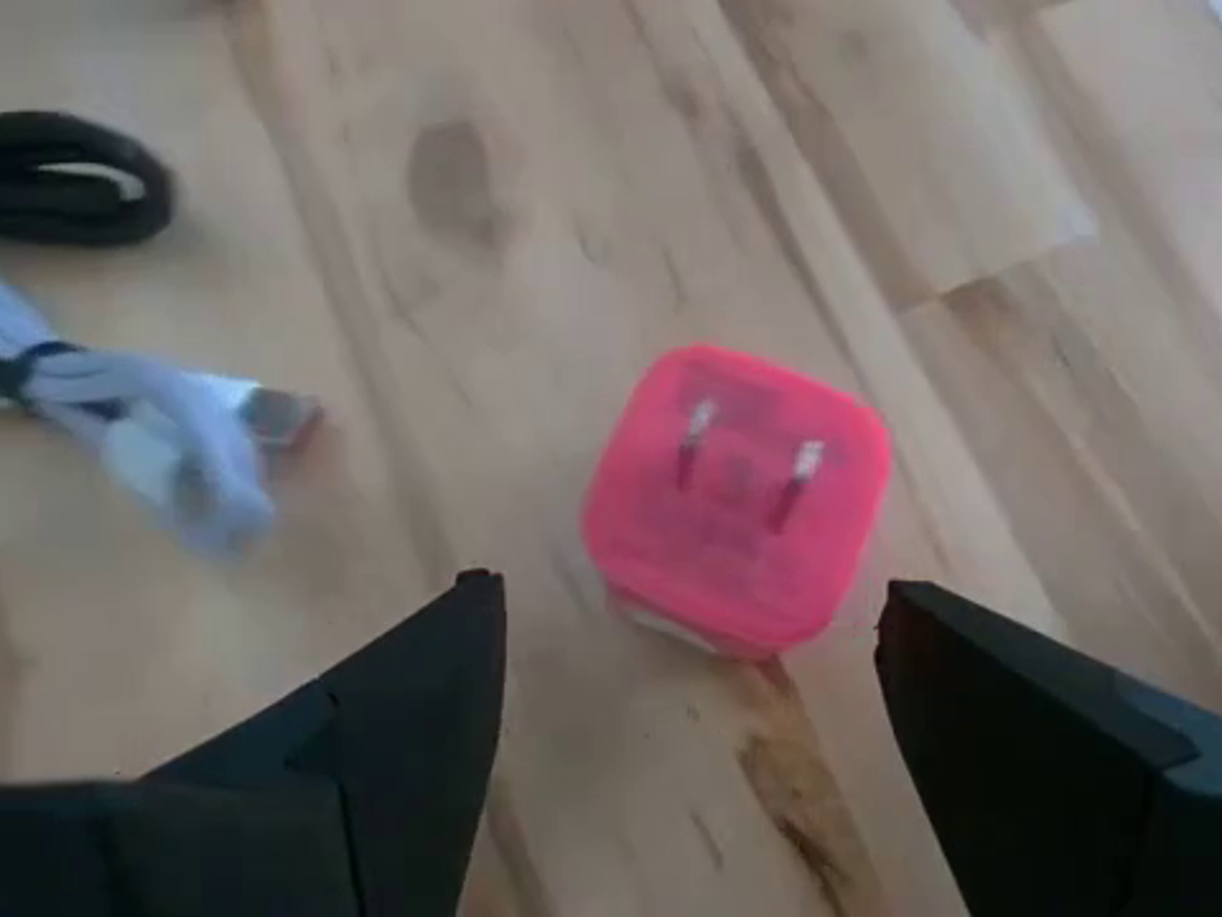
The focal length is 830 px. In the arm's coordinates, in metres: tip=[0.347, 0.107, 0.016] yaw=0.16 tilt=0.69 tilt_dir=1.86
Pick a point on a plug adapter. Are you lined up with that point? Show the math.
Plug adapter: pixel (737, 500)
Going straight down, the gripper lands at: (703, 608)
Offset right in the image: about 0.005 m
Offset up in the image: about 0.014 m
Image right, in the arm's axes = (cos(yaw), sin(yaw)) = (cos(0.16), sin(0.16)) = (0.987, 0.159)
Image up, in the arm's axes = (-sin(yaw), cos(yaw)) = (-0.159, 0.987)
Move = offset right * image right + offset up * image up = 0.005 * (0.987, 0.159) + 0.014 * (-0.159, 0.987) = (0.003, 0.015) m
Goal = tip + move = (0.347, 0.107) + (0.003, 0.015) = (0.350, 0.122) m
Distance to move = sqrt(0.003^2 + 0.015^2) = 0.015 m
Lined up (within 0.02 m)? 0.015 < 0.02, so yes
